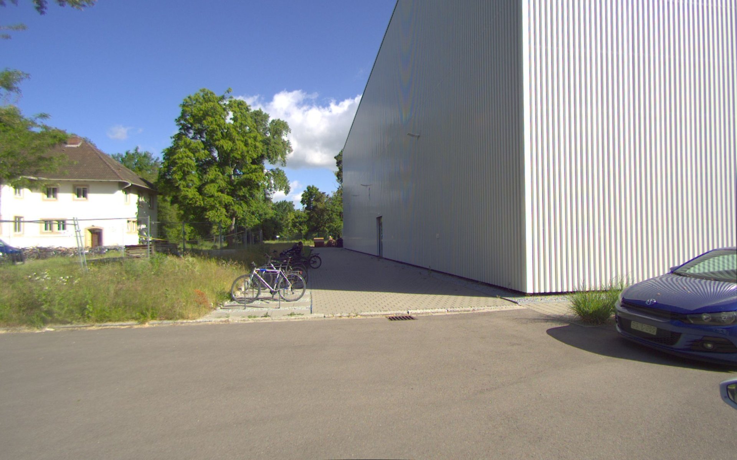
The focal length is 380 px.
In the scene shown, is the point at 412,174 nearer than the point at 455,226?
No

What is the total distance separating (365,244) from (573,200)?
25.4 m

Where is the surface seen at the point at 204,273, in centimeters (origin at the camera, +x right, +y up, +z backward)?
(-418, -98, -948)

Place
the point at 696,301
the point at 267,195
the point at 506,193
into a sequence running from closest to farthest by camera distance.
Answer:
the point at 696,301, the point at 506,193, the point at 267,195

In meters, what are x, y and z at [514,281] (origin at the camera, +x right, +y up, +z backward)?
(3.57, -1.17, -9.39)

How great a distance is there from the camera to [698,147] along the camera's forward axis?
32.4ft

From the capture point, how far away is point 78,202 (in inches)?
1515

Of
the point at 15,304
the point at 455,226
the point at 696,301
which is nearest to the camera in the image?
the point at 696,301

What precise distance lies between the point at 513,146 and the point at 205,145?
4561cm

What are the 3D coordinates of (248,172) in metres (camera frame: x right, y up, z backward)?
(-13.97, 6.59, -42.86)

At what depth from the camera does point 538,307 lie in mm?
7747

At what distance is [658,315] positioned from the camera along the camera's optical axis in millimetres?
4636

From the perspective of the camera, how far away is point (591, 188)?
9339mm

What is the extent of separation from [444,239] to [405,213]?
18.9ft

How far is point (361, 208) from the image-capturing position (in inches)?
1417

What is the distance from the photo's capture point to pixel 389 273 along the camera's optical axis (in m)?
15.0

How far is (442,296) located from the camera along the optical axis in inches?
361

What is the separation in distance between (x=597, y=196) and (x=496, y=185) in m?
2.42

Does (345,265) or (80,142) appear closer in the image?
(345,265)

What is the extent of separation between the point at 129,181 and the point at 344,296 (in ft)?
132

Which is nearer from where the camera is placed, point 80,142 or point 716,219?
point 716,219

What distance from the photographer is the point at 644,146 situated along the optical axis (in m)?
9.61

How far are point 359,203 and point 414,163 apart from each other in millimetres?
19657
